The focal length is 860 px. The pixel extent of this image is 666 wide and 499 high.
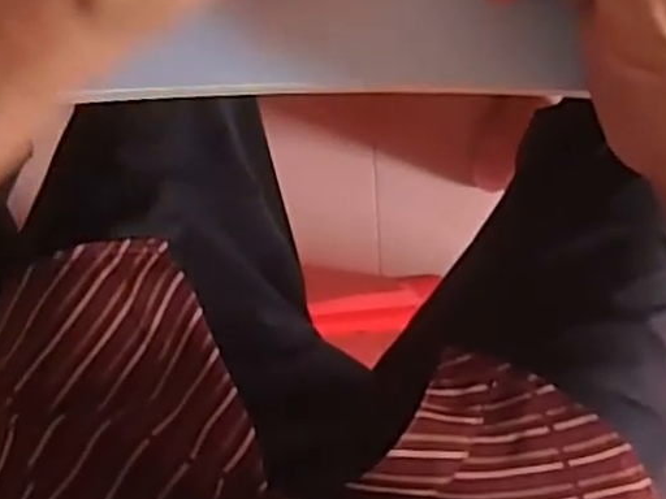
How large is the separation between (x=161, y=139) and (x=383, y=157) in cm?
53.3

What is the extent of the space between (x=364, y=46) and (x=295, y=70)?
0.082 ft

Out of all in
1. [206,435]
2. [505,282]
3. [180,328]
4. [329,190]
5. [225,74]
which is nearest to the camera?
[225,74]

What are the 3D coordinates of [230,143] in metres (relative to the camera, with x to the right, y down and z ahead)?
(-0.062, -0.065, 0.518)

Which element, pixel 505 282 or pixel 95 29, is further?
pixel 505 282

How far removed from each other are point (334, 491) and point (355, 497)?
0.033ft

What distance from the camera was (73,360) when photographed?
427 millimetres

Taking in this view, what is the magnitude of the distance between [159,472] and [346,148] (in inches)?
25.86

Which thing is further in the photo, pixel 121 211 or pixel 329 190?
pixel 329 190

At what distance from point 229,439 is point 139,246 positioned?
11.8 cm

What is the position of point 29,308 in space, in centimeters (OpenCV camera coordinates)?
(-15.5, 2.9, 44.2)

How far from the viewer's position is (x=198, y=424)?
0.408 m

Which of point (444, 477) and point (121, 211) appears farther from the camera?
point (121, 211)

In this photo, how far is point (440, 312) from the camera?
49.8 cm

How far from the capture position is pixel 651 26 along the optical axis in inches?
8.56

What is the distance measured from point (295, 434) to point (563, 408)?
0.138m

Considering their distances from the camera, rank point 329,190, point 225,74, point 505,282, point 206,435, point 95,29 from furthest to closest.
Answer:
point 329,190, point 505,282, point 206,435, point 225,74, point 95,29

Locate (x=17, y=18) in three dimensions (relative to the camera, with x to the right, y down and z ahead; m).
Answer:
(-0.075, -0.055, 0.197)

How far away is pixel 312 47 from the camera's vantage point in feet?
0.879

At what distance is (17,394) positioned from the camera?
0.422 meters

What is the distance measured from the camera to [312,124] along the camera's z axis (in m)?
1.014

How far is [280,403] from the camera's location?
0.434 metres

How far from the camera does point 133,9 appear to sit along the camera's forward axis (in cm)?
19.8
